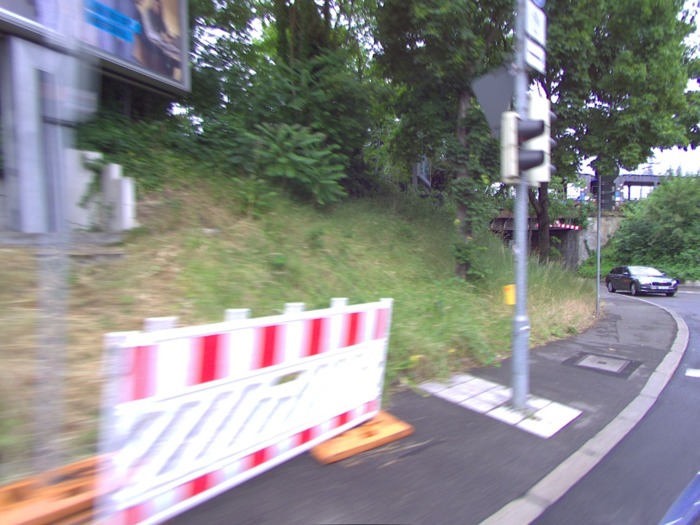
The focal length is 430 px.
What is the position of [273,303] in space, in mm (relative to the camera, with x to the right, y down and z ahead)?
(-1009, 523, 5803)

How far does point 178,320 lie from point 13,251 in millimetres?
2373

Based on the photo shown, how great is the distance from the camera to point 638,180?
40897 mm

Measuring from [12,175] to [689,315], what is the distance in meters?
15.8

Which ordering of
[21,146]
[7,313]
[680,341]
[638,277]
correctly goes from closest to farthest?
1. [7,313]
2. [21,146]
3. [680,341]
4. [638,277]

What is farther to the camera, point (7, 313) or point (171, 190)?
point (171, 190)

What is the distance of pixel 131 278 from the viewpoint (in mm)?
5667

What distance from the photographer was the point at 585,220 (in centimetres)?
3682

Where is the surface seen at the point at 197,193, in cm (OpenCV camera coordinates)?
(-282, -124, 814)

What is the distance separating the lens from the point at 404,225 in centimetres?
1048

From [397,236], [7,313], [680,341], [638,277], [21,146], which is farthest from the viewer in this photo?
[638,277]

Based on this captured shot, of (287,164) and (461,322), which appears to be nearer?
(461,322)

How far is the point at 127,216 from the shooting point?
6647 millimetres

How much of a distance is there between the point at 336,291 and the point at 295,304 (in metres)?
1.12

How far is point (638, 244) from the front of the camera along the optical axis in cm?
3232

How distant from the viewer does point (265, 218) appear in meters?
8.12

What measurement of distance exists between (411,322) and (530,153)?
317cm

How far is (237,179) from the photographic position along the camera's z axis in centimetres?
851

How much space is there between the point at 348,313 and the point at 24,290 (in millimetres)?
3609

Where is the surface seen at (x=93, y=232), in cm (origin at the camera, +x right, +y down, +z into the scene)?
(-416, -46, 719)

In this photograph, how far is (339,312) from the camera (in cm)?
572

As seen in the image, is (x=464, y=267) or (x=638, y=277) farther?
(x=638, y=277)

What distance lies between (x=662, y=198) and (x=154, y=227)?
35.5 metres
